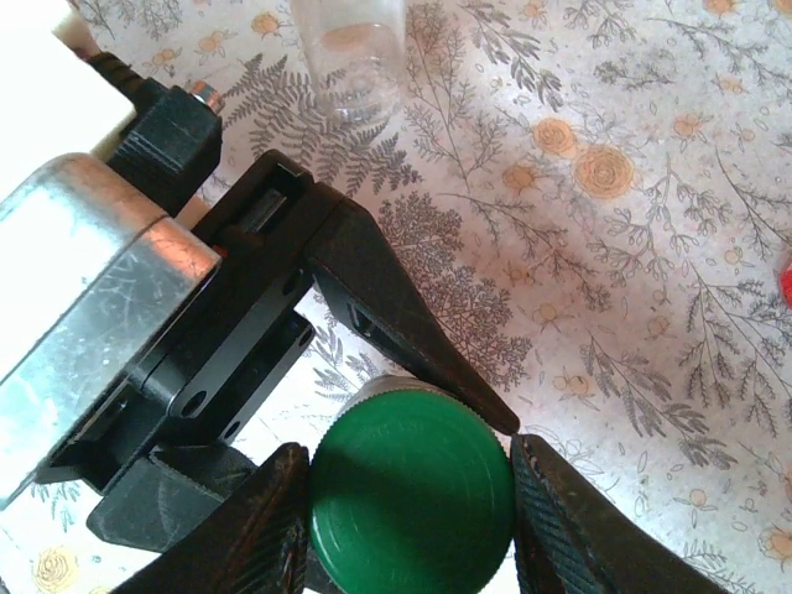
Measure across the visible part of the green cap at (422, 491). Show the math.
Physical size ~ 3.8 cm
Edge pixels: (311, 491), (512, 491)
Size in the image = 512 - 311 = 201 px
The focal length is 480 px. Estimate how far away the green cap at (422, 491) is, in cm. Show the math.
Depth = focal length * physical size / size in the image = 480 * 3.8 / 201 = 9.1 cm
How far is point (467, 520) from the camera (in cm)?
8.8
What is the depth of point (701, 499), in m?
0.270
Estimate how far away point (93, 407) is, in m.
0.060
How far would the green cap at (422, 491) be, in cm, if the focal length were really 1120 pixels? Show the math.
Depth = focal length * physical size / size in the image = 1120 * 3.8 / 201 = 21.2 cm
